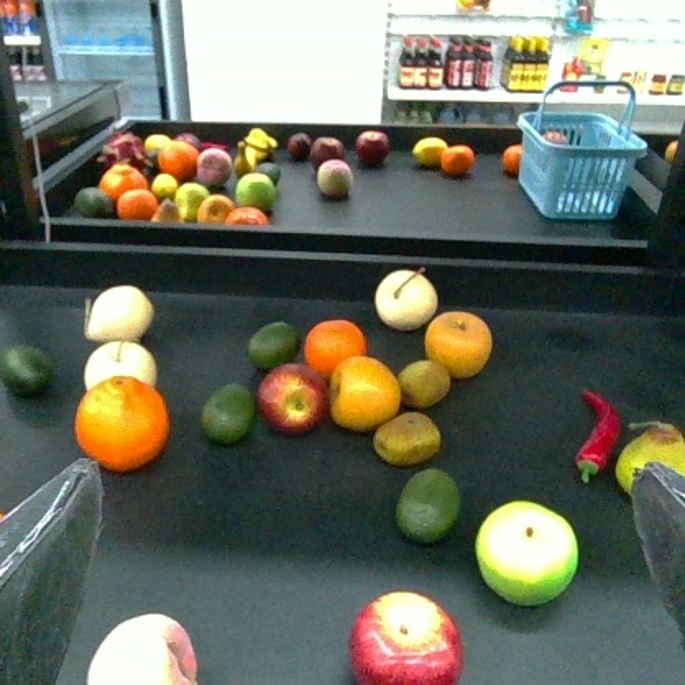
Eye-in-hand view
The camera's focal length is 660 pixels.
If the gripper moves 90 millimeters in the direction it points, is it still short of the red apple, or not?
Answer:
Yes
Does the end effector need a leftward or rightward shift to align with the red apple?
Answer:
Right
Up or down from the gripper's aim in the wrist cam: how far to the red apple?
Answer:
342 millimeters down
